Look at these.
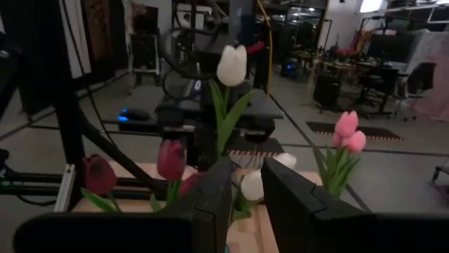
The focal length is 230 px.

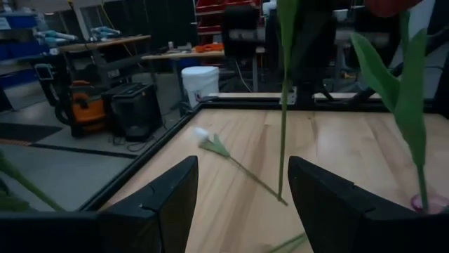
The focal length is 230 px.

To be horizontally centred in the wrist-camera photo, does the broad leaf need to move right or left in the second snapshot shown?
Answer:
left
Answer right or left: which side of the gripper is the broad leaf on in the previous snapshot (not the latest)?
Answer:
left
